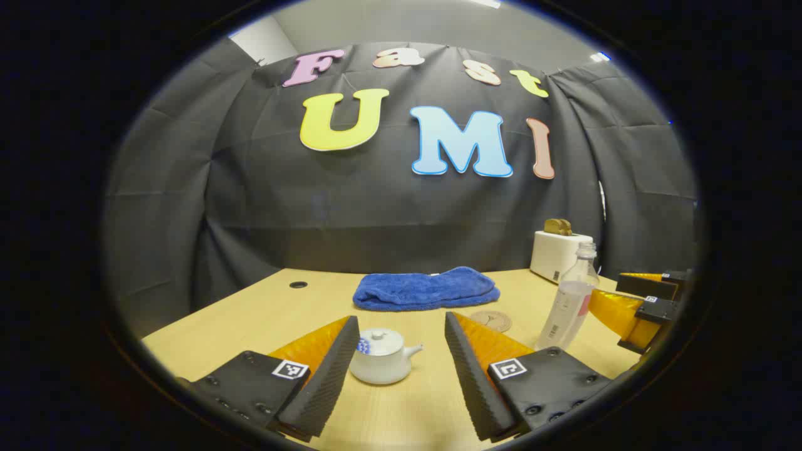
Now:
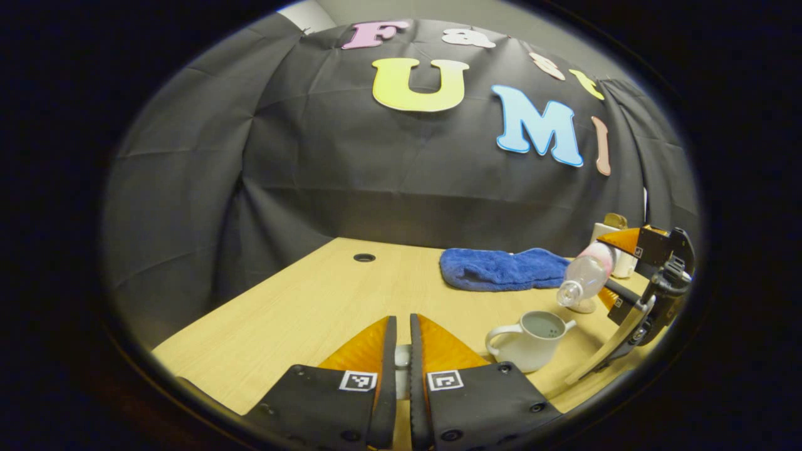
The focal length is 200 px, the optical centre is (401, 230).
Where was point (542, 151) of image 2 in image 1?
[463, 169]
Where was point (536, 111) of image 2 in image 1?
[457, 126]
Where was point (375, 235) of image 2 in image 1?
[314, 265]
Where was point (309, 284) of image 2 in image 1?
[249, 305]
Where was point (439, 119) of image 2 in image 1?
[360, 153]
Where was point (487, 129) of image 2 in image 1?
[404, 155]
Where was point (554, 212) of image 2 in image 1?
[483, 228]
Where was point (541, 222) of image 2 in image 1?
[469, 239]
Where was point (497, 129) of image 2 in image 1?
[414, 155]
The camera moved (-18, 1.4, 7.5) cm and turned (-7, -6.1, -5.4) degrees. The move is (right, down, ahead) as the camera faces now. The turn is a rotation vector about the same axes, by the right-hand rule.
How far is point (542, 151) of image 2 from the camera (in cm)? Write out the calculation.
Same point in image 1: (463, 169)
Lens distortion: too large to triangulate
Depth by eye: about 53.0 cm
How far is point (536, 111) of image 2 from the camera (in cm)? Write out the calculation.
Same point in image 1: (457, 126)
Lens distortion: too large to triangulate
Depth by eye: about 49.8 cm
